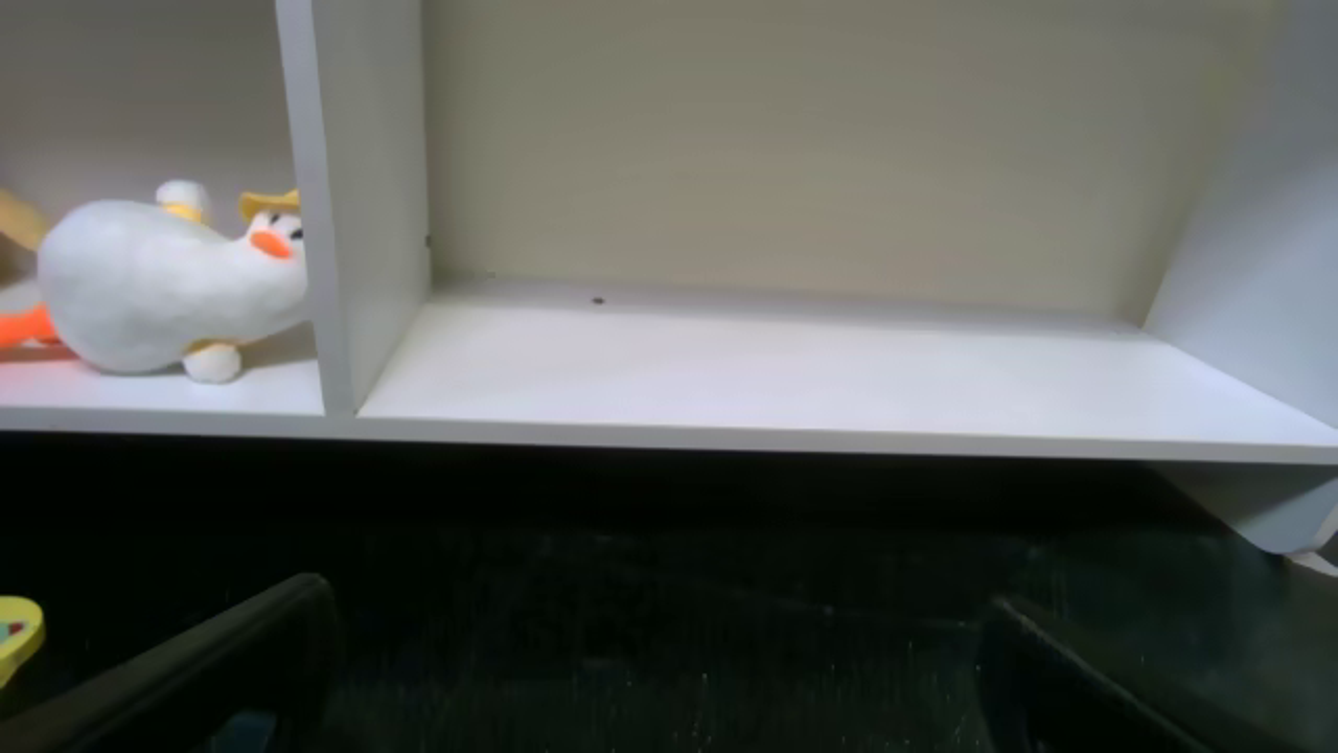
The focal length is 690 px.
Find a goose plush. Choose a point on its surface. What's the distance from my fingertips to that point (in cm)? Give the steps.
Where the fingertips would meet: pixel (667, 593), depth ≈ 9.9 cm
Goose plush: pixel (164, 293), depth ≈ 28.8 cm
Forward = object depth - fingertip depth = 28.8 - 9.9 = 18.9 cm
Right of the fingertips ≈ -21.3 cm
Down from the fingertips ≈ -6.8 cm
Distance = √(forward² + right² + down²) = √(18.9² + (-21.3)² + (-6.8)²) = 29.3 cm
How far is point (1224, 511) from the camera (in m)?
0.457
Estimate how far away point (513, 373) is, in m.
0.351
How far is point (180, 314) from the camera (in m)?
0.293
